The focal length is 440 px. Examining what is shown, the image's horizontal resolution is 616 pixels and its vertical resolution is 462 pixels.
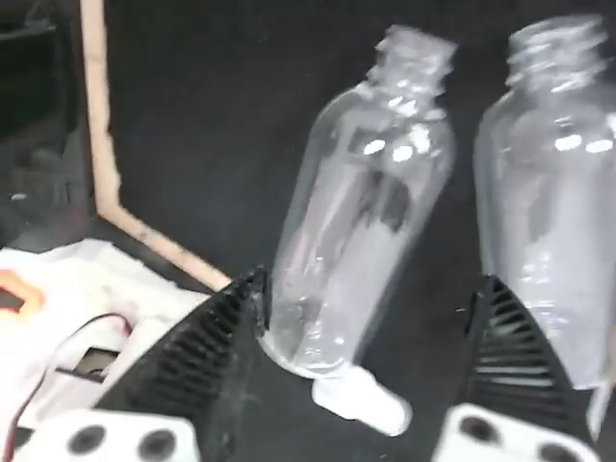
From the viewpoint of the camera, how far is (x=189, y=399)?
0.285 ft

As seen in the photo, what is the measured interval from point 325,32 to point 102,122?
0.082 metres

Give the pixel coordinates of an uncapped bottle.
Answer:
(358, 221)

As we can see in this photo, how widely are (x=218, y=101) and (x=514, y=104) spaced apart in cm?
9.5

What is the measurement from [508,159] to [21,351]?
19.8 centimetres

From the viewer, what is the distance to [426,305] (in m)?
0.182

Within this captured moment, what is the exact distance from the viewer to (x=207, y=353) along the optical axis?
0.098 m

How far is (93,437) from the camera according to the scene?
2.96 inches

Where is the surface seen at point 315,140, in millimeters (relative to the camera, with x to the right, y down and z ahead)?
(4, -30, 149)

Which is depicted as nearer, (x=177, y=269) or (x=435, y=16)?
(x=435, y=16)

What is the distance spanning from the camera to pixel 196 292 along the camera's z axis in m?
0.185

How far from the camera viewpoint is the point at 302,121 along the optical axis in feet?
0.482

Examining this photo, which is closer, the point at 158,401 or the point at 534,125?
the point at 158,401

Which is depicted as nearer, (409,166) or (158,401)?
(158,401)

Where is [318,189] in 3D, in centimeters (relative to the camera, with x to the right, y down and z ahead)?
(0.5, -1.3, 15.6)

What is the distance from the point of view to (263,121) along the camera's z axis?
0.148m

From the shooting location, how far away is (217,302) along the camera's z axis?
0.372 ft

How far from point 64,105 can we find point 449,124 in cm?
12.8
